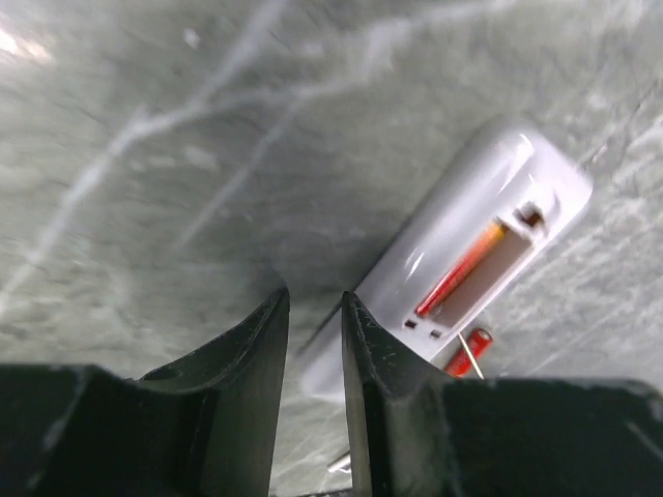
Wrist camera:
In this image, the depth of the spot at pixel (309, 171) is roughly 12.2 cm.
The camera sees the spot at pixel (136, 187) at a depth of 10.7 cm.
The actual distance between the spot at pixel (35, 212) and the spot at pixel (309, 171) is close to 7.3 cm.
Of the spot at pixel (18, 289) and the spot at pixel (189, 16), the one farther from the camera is the spot at pixel (18, 289).
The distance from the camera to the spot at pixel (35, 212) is 10.2 cm.
